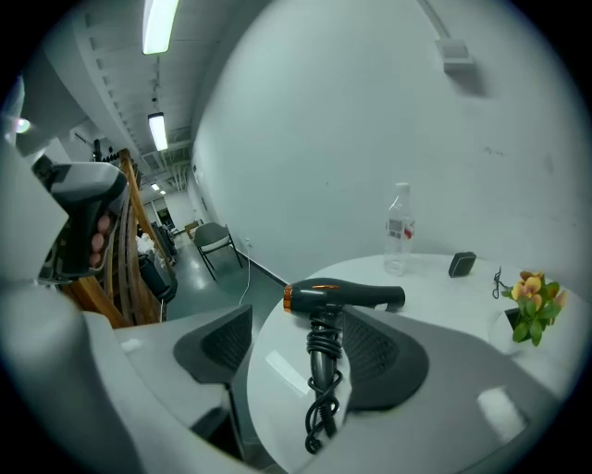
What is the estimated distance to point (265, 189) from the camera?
949mm

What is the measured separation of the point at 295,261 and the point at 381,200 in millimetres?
741

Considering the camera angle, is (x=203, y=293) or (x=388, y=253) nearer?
(x=388, y=253)

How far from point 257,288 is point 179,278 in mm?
1762

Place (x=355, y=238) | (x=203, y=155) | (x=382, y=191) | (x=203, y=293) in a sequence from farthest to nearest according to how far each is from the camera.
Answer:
(x=203, y=155) → (x=203, y=293) → (x=355, y=238) → (x=382, y=191)

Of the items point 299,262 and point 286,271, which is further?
point 286,271

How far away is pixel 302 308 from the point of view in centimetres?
22.8

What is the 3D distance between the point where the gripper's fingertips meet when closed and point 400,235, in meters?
0.296

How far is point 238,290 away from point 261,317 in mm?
548

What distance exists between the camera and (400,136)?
1.007ft

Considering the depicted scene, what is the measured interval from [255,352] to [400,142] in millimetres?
655

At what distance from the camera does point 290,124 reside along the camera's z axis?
0.566m

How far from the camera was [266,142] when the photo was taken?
28.83 inches

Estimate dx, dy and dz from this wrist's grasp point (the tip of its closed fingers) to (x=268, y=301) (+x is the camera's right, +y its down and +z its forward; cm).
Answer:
(-24.8, 59.5, 119.2)

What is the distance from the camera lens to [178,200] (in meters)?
3.976

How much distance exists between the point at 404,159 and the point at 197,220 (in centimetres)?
581.6

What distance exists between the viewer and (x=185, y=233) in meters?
4.421

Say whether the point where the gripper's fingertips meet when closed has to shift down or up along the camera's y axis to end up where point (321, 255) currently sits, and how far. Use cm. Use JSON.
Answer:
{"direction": "down", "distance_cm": 5.7}

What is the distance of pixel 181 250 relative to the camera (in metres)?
3.374

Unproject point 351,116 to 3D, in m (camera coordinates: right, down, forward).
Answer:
(0.199, -0.415, 0.375)

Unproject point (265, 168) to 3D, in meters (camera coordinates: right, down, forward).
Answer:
(-0.193, -0.445, 0.852)

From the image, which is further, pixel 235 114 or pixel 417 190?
pixel 235 114

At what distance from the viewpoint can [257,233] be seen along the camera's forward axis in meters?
1.363

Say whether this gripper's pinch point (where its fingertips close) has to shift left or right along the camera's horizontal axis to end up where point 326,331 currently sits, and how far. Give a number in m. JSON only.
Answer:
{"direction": "right", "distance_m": 0.058}

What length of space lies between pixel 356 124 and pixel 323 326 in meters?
0.585

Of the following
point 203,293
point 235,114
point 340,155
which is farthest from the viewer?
point 203,293

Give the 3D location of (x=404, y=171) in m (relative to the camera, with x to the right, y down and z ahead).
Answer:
(0.341, -0.199, 0.344)
